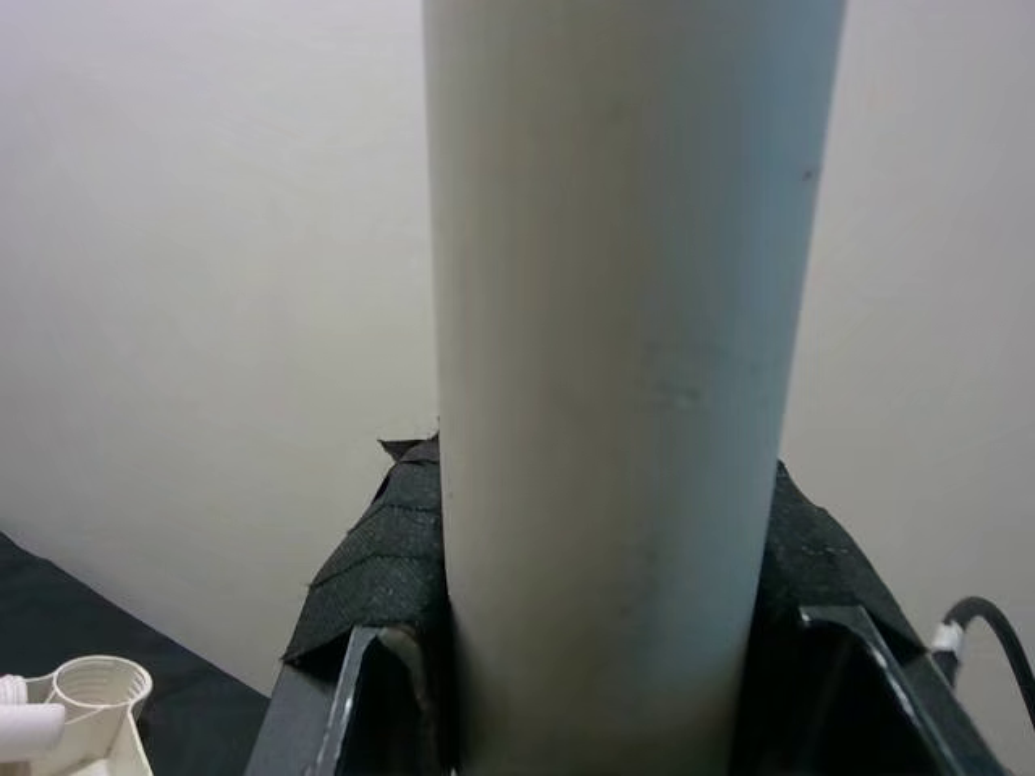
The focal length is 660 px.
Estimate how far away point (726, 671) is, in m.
0.063
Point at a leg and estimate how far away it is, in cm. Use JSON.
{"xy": [631, 372], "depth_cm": 5.5}
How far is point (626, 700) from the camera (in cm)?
6.0
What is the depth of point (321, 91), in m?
0.592
